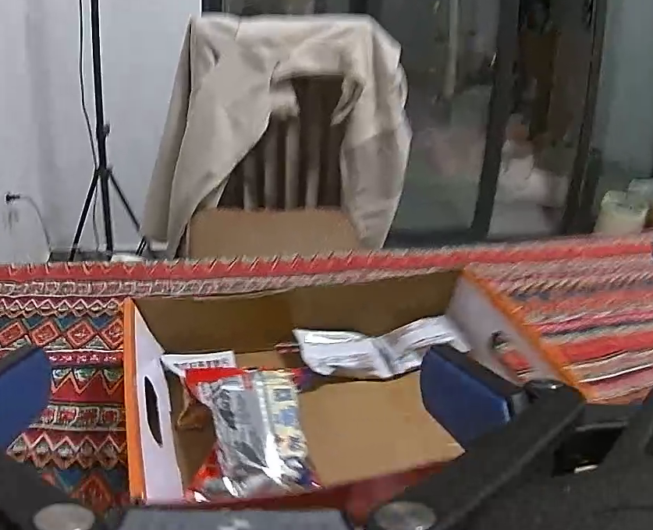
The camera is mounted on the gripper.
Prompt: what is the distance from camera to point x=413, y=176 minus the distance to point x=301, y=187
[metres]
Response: Approximately 1.07 meters.

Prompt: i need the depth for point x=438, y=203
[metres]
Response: Approximately 2.47 meters.

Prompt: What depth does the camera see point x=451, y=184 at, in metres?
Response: Approximately 2.45 meters.

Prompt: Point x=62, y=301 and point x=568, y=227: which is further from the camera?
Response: Point x=568, y=227.

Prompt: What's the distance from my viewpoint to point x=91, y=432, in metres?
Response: Approximately 0.42 meters.

